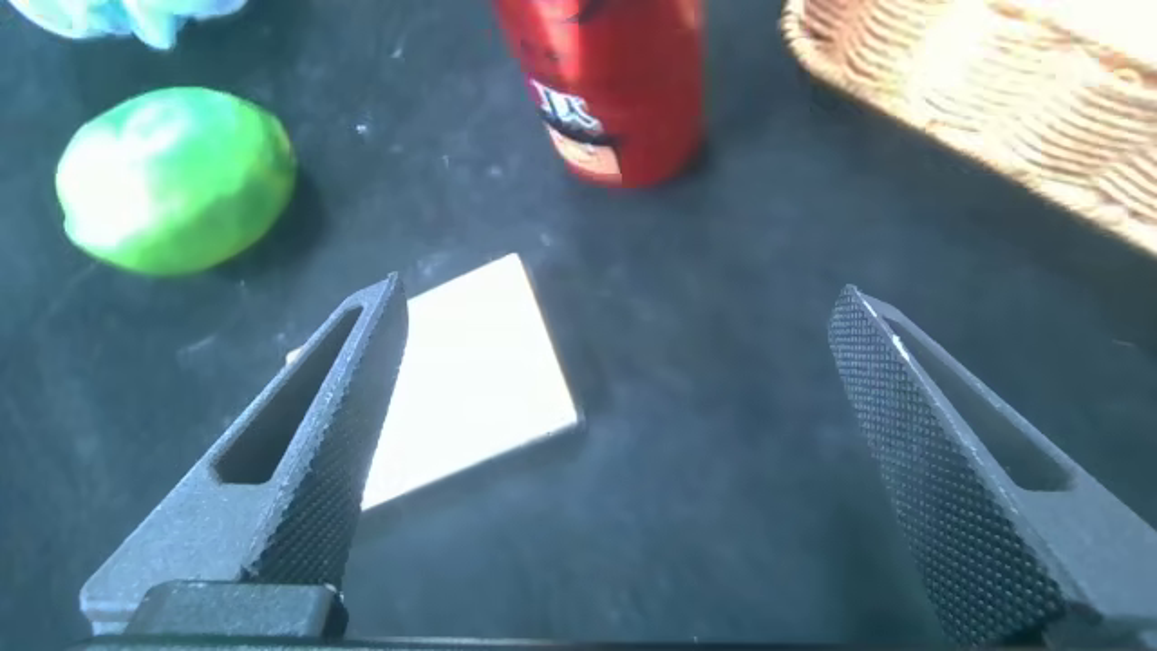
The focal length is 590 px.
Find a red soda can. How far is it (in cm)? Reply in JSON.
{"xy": [608, 53], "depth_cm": 15.2}
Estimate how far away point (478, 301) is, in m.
0.208
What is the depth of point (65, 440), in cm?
24.9
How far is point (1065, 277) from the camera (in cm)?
18.6
